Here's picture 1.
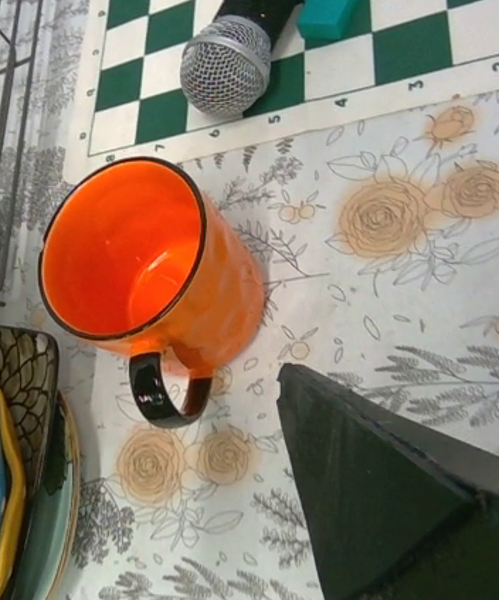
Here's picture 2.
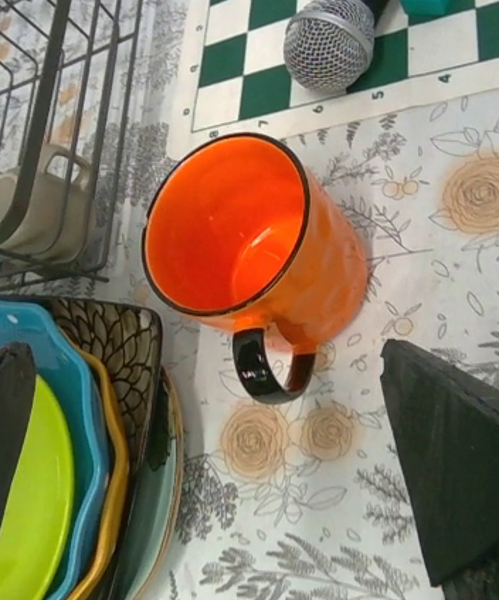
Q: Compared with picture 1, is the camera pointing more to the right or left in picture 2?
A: left
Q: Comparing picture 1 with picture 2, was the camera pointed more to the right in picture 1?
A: yes
